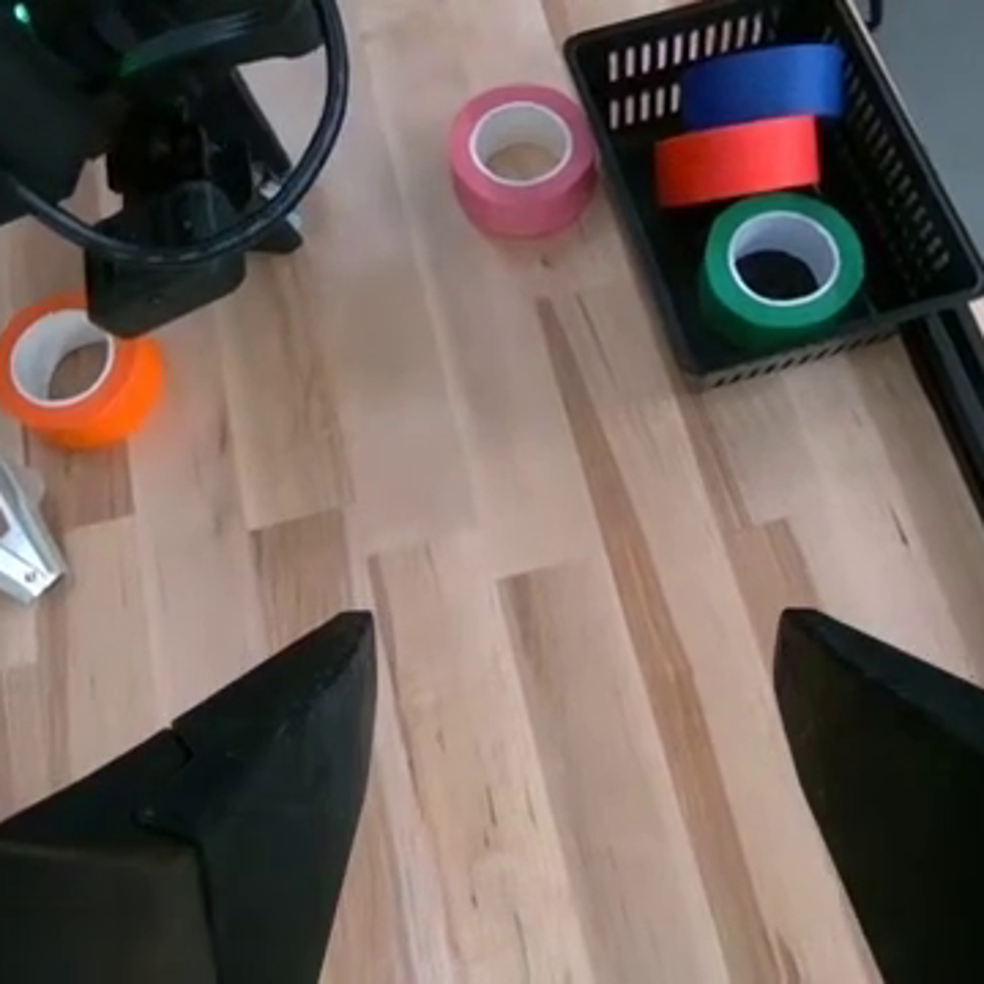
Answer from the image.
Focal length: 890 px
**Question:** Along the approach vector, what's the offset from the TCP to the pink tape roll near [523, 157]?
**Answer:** 0.33 m.

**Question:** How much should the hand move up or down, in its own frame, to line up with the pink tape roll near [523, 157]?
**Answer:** 0.06 m up.

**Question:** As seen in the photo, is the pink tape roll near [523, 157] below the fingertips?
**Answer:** No.

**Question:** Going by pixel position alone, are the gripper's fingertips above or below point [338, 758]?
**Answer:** Above.

